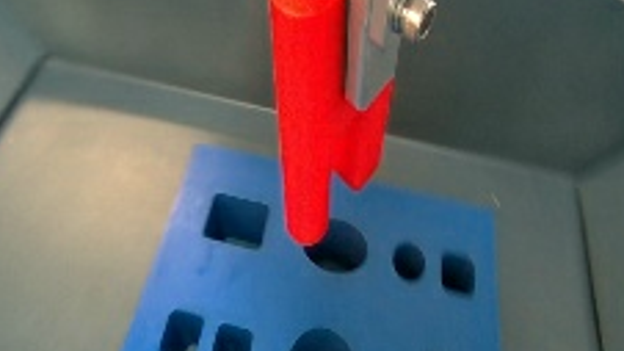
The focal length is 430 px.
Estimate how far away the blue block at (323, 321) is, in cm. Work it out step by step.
Physical size ≈ 23.4 cm
Edge pixels: (133, 321), (498, 321)
Apparent size = 498 - 133 = 365 px
Depth = focal length · physical size / apparent size = 430 · 23.4 / 365 = 27.6 cm
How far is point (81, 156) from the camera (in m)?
0.40
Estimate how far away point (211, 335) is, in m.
0.27
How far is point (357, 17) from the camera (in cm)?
12.3
